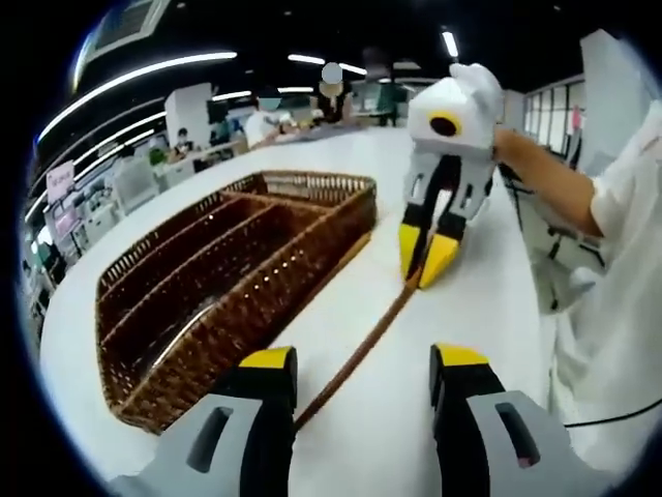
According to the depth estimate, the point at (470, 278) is 8 inches from the camera.
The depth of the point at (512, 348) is 5 inches.
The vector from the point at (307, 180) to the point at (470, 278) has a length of 11 inches.
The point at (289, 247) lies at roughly 6 inches from the camera.
